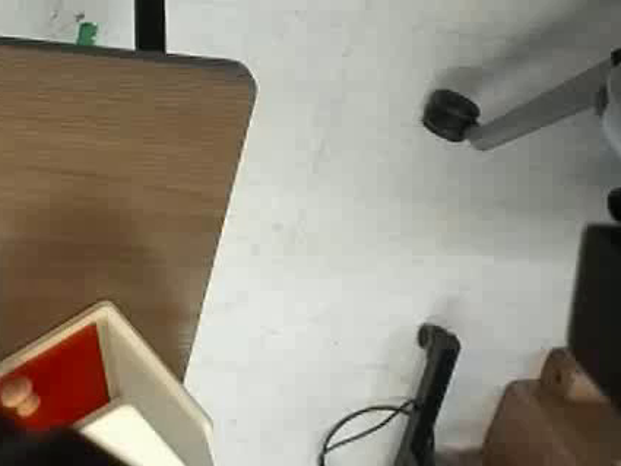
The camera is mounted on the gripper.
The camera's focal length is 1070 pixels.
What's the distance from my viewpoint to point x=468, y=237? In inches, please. about 65.1 inches
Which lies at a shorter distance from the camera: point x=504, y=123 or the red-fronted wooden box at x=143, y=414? the red-fronted wooden box at x=143, y=414
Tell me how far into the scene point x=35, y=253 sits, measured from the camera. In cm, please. about 69.9 centimetres
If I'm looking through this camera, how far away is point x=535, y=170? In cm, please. about 161.0 centimetres
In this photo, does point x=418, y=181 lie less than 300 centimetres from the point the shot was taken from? yes
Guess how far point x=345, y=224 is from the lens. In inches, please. about 62.6 inches
